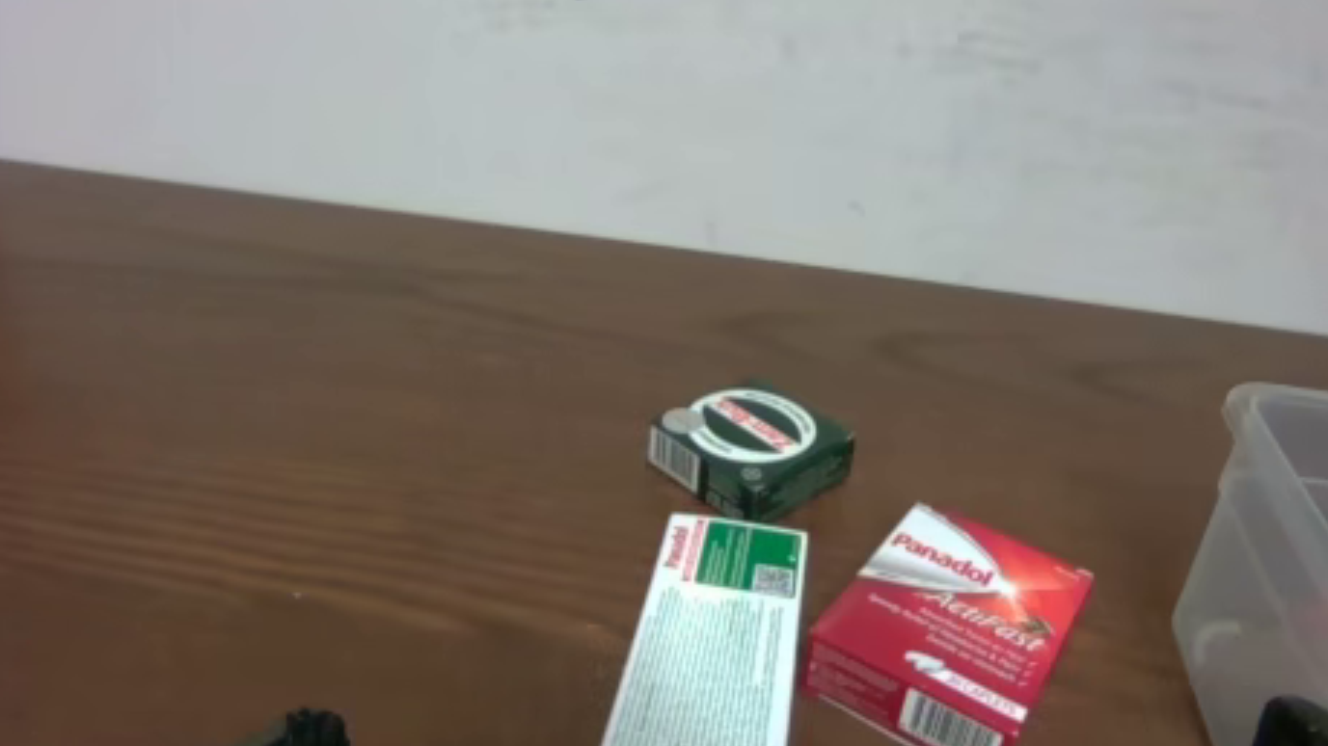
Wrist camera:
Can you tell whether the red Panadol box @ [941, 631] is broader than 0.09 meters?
No
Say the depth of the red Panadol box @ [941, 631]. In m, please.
0.301
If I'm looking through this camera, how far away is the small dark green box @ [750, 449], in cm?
38.2
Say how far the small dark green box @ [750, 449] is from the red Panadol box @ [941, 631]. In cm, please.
11.7
